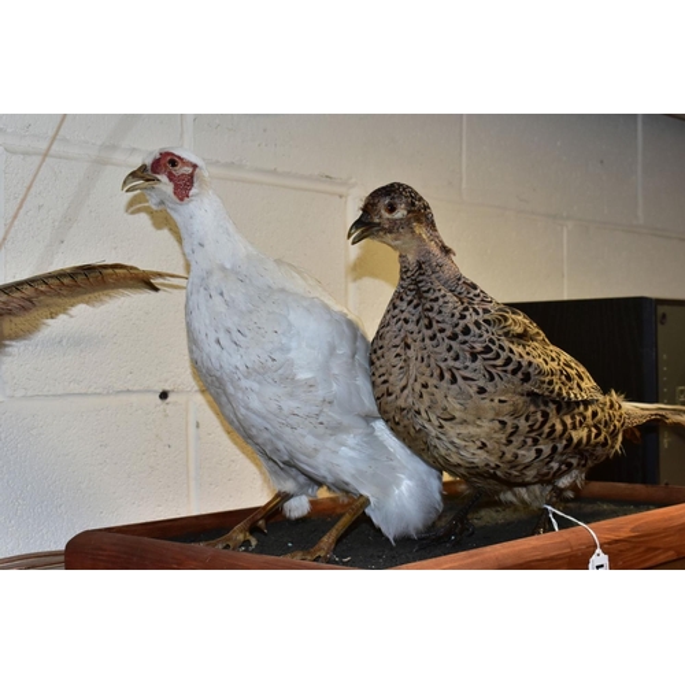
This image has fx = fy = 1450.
the white pheasant @ 287,370_width:
0.15 m
the string on tag @ 598,555 depth value:
1.30 m
